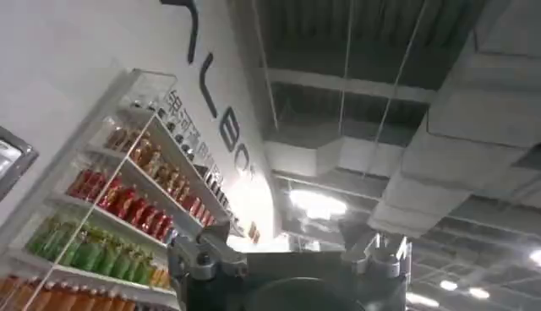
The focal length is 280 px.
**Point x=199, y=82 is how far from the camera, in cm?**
Looks like 279.6 cm.

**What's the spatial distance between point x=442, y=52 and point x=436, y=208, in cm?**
It comes to 278.3 cm.

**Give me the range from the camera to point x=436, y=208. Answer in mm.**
5119 mm.

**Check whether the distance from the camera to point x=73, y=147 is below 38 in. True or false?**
False.

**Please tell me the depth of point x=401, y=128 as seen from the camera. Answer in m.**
Point x=401, y=128 sits about 4.921 m away.

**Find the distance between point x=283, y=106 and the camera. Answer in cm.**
That's 539.5 cm.

